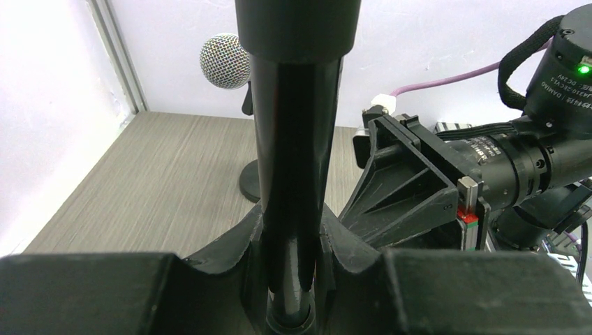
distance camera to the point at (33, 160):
0.470 meters
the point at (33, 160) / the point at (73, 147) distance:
0.080 meters
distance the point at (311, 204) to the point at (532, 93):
0.191 meters
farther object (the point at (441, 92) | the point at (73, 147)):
The point at (441, 92)
